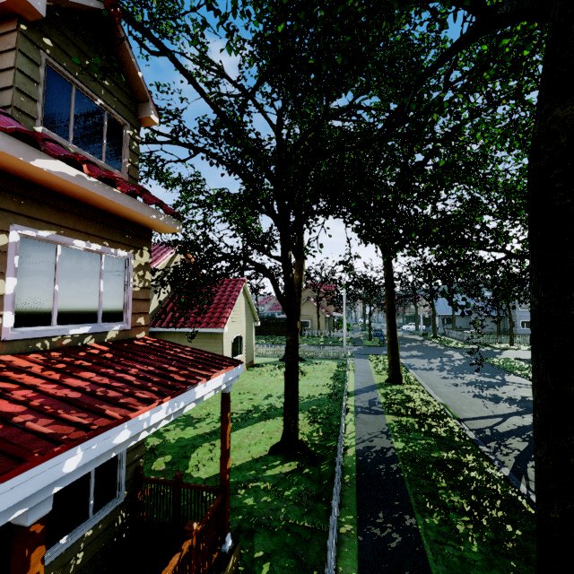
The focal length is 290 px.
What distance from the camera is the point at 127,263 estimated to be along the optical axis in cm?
530

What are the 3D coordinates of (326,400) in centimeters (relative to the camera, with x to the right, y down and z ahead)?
(192, 558, 1412)

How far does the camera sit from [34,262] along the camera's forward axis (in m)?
3.78

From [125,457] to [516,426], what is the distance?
1376 centimetres

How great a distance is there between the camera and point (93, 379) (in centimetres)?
318

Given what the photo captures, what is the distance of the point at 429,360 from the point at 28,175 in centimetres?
2893

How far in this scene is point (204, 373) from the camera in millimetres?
4152

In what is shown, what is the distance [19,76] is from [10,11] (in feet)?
2.63

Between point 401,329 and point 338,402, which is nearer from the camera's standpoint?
point 338,402

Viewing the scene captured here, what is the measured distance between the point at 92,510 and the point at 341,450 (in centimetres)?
601

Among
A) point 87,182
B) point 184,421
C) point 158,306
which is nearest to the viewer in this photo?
point 87,182

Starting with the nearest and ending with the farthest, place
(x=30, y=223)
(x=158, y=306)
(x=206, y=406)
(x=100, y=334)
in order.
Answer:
(x=30, y=223) → (x=100, y=334) → (x=206, y=406) → (x=158, y=306)

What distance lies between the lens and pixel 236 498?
267 inches

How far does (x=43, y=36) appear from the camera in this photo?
389 centimetres

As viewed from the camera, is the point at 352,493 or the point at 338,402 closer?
the point at 352,493

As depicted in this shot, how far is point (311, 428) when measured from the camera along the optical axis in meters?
10.8

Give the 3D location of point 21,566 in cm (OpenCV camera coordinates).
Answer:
(-178, 188, 193)

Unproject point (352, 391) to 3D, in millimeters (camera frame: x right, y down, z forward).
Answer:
(3650, 5785, 15891)

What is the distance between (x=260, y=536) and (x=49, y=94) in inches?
325

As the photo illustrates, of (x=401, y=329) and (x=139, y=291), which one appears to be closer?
(x=139, y=291)

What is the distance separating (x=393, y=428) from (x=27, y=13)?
44.8ft

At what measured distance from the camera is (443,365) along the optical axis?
23656 millimetres

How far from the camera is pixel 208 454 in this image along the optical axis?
349 inches
